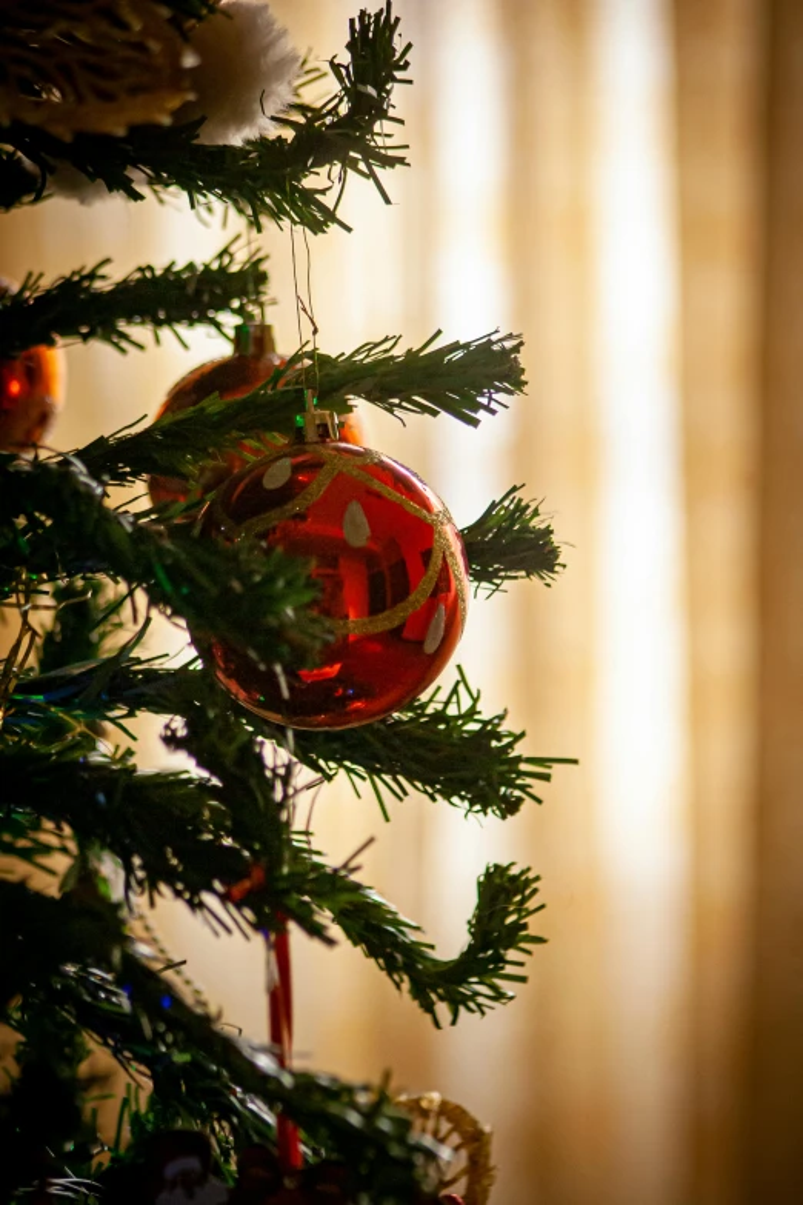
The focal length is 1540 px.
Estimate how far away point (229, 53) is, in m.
0.351
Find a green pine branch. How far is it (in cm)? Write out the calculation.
Pixel: (366, 751)
Endpoints: (20, 687), (569, 761)
Apparent size = √((569 - 20)² + (761 - 687)²) = 554 px
Real size ≈ 13.3 cm
Distance from the camera = focal length × real size / apparent size = 1540 × 13.3 / 554 = 37.0 cm
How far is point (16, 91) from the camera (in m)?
0.314
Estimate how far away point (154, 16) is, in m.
0.320
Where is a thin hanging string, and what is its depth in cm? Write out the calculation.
Pixel: (308, 314)
Endpoints: (291, 225), (313, 408)
Apparent size = √((313 - 291)² + (408 - 225)²) = 184 px
Real size ≈ 4.5 cm
Distance from the camera = focal length × real size / apparent size = 1540 × 4.5 / 184 = 37.7 cm
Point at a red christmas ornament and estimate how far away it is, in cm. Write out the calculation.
Pixel: (356, 579)
Endpoints: (319, 413), (371, 717)
Apparent size = √((371 - 319)² + (717 - 413)²) = 308 px
Real size ≈ 6.5 cm
Distance from the camera = focal length × real size / apparent size = 1540 × 6.5 / 308 = 32.5 cm
